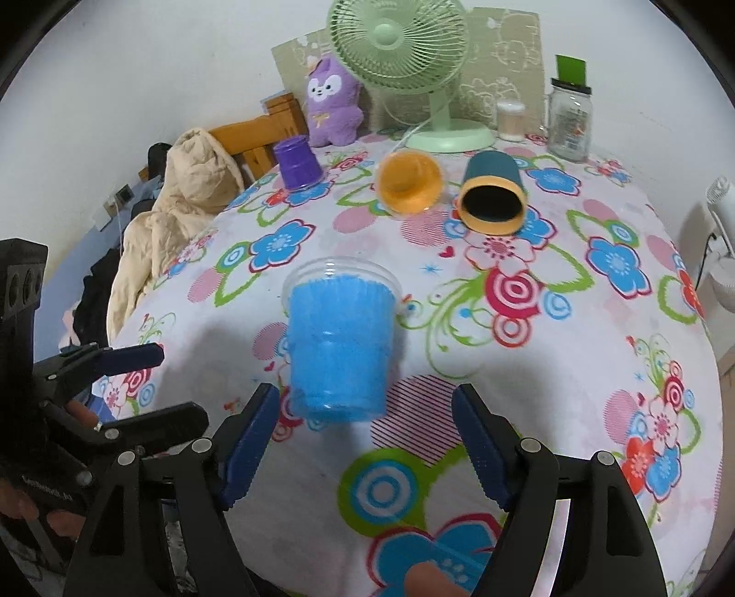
[INFO] the spot at pixel (344, 471) camera range: 15 centimeters
[INFO] the spot at pixel (557, 518) distance from viewpoint: 10 centimeters
[INFO] the counter at (528, 367) range from camera: 16 centimeters
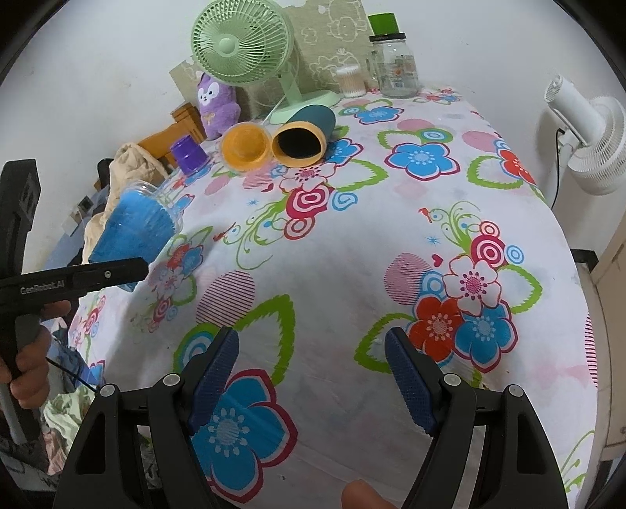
[INFO] the blue cup at (132, 227) camera range: 16 centimeters
[INFO] the spot at pixel (342, 63) distance from viewpoint: 43 centimeters
[INFO] the spot at pixel (473, 215) range from camera: 16 centimeters
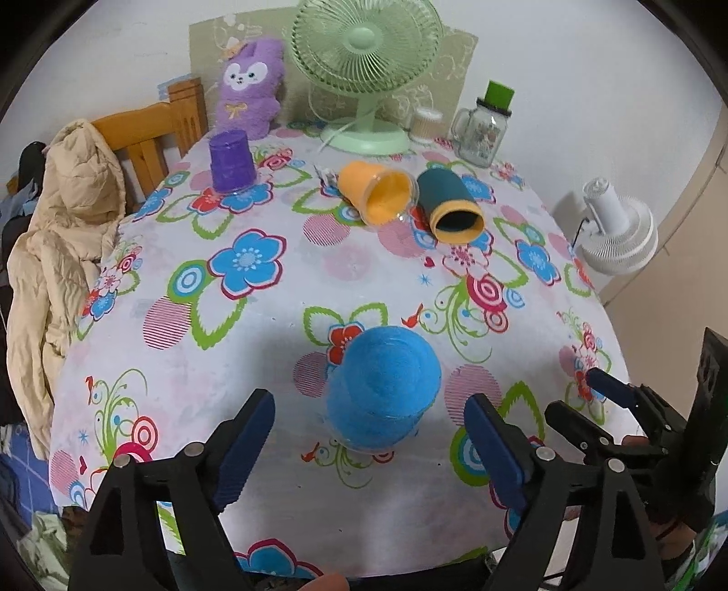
[INFO] the blue cup at (385, 387) camera range: 14 centimeters
[INFO] the spot at pixel (578, 233) distance from viewpoint: 60 centimeters
[INFO] the flowered tablecloth at (273, 346) range from camera: 22 centimeters
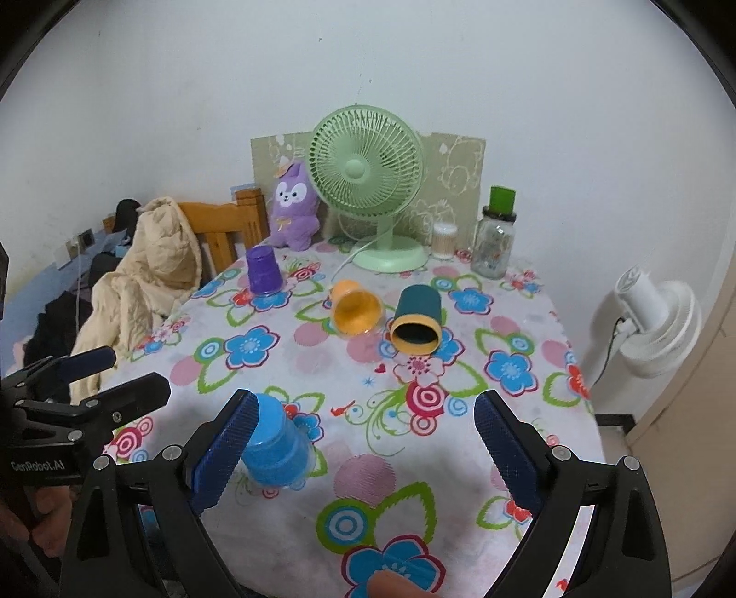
[INFO] the blue cup at (275, 449) camera range: 20 centimeters
[INFO] the spot at pixel (314, 194) distance from viewpoint: 62 centimeters
[INFO] the spot at pixel (418, 280) range from camera: 54 centimeters
